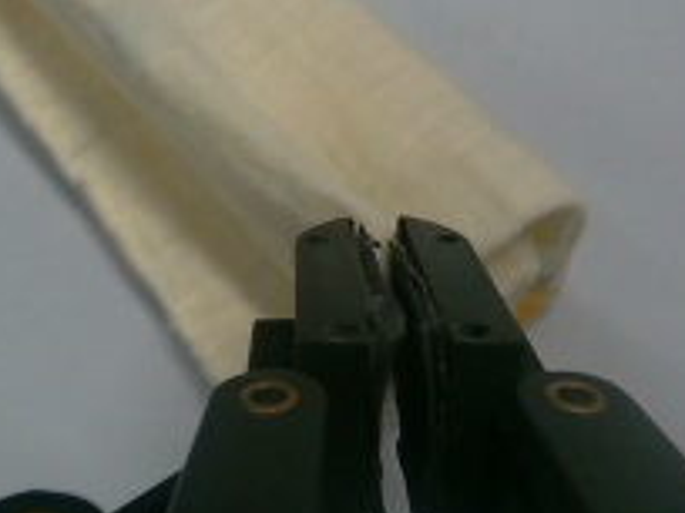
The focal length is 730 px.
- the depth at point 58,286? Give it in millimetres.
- ~153 mm
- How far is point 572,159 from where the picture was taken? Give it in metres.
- ~0.163 m
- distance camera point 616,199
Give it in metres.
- ~0.159 m
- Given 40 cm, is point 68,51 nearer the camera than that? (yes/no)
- yes
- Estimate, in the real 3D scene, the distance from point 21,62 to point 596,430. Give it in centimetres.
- ~16.1 cm
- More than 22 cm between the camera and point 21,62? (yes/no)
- no
